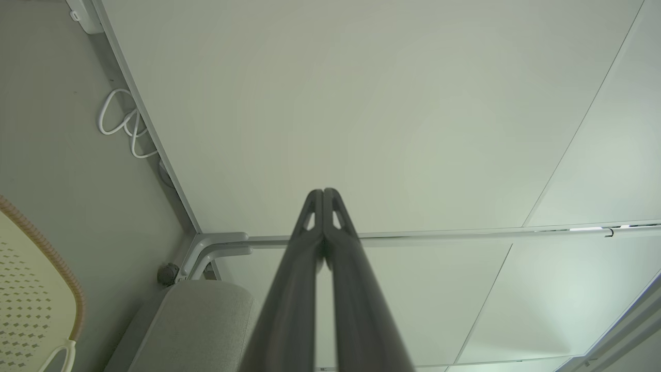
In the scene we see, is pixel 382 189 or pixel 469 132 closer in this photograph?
pixel 469 132

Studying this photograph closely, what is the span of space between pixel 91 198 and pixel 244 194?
0.37m

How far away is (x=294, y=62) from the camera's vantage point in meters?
0.59

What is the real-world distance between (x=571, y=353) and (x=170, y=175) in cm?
231.7

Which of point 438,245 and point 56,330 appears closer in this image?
point 56,330

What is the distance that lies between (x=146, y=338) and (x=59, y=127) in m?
0.49

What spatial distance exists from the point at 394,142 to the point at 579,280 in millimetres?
1076

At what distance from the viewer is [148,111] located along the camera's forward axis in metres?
0.65

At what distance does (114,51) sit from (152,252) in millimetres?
558

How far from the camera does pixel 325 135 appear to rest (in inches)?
27.51

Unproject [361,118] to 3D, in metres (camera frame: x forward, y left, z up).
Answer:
(0.673, -0.081, 0.156)

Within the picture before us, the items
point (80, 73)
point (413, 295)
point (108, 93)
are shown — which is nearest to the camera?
point (80, 73)

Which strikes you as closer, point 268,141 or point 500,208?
point 268,141

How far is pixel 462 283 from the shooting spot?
104.8 centimetres

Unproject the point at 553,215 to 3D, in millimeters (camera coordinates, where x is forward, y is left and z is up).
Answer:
(877, -792, -136)

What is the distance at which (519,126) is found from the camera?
2.249ft

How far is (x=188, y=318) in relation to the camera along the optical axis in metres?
0.58

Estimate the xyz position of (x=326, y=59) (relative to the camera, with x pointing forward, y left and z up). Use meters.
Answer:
(0.591, 0.010, 0.275)

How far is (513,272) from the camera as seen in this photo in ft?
3.26

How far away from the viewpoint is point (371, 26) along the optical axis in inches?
21.81

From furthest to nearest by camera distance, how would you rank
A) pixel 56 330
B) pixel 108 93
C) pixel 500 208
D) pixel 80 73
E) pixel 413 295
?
pixel 413 295 > pixel 500 208 > pixel 108 93 > pixel 80 73 > pixel 56 330

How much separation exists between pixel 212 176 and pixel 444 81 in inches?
27.57

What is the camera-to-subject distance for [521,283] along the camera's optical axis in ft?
3.40
